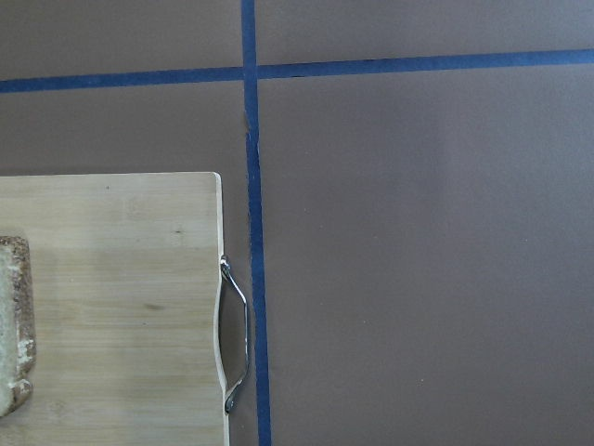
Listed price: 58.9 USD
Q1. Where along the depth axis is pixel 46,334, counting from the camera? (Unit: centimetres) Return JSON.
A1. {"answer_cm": 32.3}

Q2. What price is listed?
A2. The listed price is 58.9 USD.

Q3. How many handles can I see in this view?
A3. Just one

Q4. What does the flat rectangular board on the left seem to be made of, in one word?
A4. Wood

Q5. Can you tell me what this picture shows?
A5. A pale board with a handle on its side and what looks like a piece of bread on it rests on a brownish-grey surface marked with blue strips.

